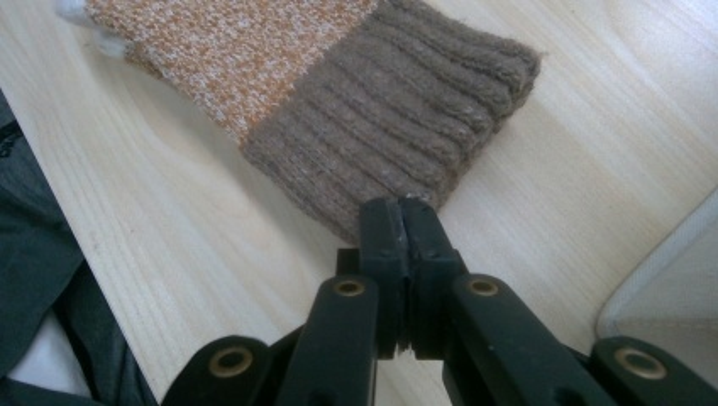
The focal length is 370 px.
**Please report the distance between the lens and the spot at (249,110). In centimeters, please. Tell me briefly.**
The z-distance from the camera to the spot at (249,110) is 13.9 centimeters.

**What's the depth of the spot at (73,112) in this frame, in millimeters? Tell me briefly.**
Along the camera's viewing axis, the spot at (73,112) is 170 millimeters out.

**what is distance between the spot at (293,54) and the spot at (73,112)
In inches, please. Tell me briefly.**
The distance from the spot at (293,54) to the spot at (73,112) is 4.4 inches.

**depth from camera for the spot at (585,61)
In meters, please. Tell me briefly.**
The camera sees the spot at (585,61) at a depth of 0.162 meters.

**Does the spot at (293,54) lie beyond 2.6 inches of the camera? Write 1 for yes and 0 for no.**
1

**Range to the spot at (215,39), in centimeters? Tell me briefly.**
In this image, the depth of the spot at (215,39) is roughly 14.5 centimeters.

